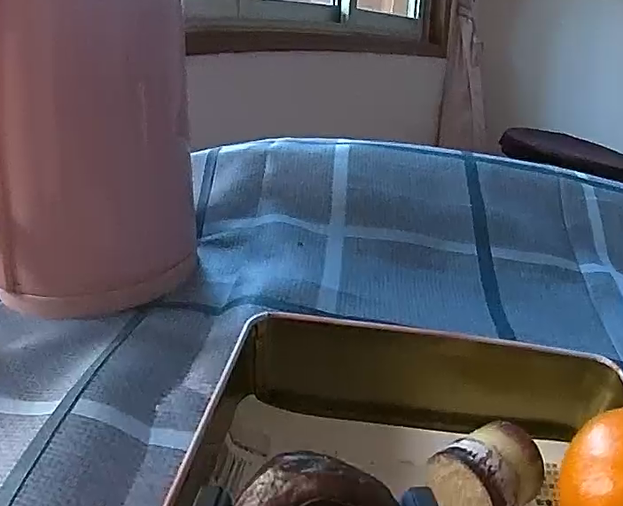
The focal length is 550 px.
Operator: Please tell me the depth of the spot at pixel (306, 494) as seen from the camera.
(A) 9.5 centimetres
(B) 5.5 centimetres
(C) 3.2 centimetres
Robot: A
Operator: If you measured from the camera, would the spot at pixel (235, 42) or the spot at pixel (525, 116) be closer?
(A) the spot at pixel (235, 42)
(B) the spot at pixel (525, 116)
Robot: A
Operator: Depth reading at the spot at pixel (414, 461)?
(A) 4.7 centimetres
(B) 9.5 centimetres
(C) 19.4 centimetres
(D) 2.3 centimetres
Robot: C
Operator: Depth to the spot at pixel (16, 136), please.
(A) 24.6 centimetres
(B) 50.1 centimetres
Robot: A
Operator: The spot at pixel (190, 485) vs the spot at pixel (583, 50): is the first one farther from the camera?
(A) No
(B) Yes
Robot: A
